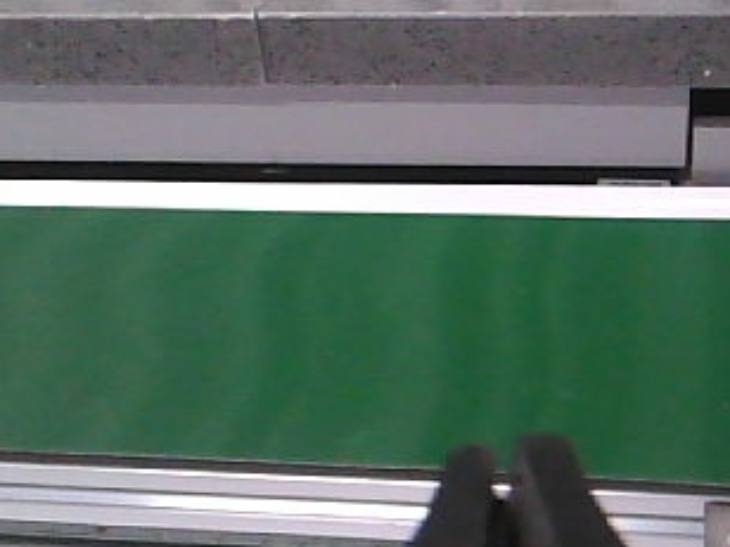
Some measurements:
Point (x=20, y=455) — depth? Around 33.7 centimetres.
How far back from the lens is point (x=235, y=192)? Its depth is about 62.7 centimetres.
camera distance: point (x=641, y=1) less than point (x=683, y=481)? no
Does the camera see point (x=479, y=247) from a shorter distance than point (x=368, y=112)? yes
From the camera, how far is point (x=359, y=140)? The camera is 63.5 centimetres from point (x=359, y=140).
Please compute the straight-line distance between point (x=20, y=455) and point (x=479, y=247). ~16.4 centimetres
